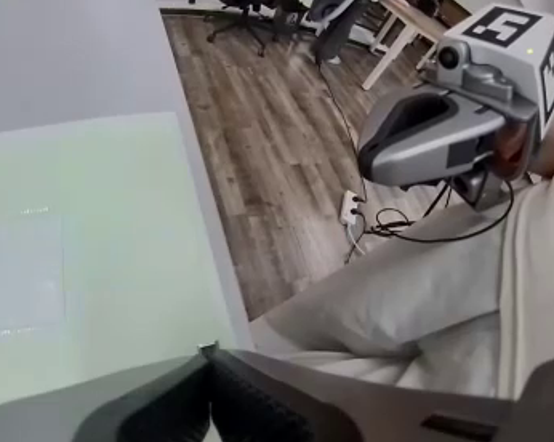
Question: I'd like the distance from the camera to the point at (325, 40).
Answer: 1.82 metres

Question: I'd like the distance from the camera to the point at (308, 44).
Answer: 2.06 metres

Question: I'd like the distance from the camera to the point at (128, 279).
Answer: 0.10 metres

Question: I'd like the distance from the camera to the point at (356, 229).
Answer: 1.31 metres

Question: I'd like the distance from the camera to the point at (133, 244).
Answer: 0.11 metres

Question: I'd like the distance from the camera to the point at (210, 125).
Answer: 1.21 metres

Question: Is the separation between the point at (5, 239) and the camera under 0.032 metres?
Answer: no

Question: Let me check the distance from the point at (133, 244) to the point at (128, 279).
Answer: 0.02 metres

